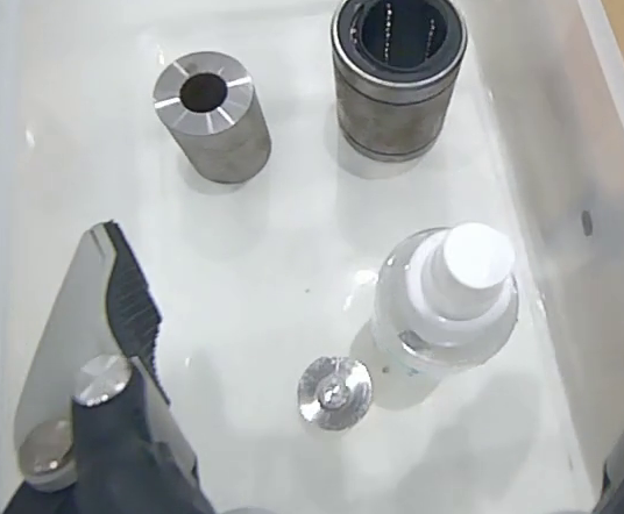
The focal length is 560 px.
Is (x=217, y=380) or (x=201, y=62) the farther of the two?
(x=217, y=380)

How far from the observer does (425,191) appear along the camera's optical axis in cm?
25.8

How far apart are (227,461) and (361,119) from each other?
14.7 cm

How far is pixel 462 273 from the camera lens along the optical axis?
109 millimetres

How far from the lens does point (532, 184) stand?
9.56 inches

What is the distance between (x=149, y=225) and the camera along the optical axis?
267 mm

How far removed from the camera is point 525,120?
0.235 meters

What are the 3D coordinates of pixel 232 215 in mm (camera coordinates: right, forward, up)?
(-37, 265, 19)

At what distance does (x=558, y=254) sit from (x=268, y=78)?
16.4 centimetres

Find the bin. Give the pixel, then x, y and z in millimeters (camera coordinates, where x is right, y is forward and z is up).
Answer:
[610, 83], at (94, 160, 55)

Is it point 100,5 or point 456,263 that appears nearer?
point 456,263

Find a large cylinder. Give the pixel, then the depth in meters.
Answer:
(398,73), 0.197 meters

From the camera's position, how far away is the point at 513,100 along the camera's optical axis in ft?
0.806

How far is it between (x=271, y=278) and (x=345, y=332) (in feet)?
0.131

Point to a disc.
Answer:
[334,392]

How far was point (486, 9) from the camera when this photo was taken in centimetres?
26.0

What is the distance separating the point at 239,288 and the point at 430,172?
0.101 metres

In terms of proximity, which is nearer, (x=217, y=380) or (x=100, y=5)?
(x=217, y=380)

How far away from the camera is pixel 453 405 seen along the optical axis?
0.772 ft

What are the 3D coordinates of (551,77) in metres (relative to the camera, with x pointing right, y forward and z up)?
(0.091, 0.201, 0.070)
